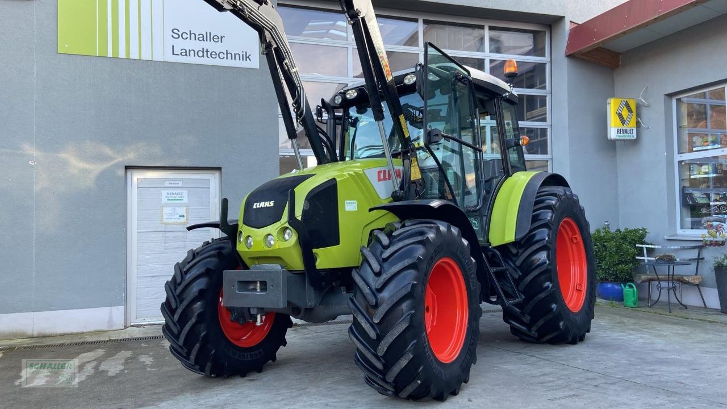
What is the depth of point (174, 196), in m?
7.719
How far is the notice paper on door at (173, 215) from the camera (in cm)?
772.7
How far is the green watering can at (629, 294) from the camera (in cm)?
811.7
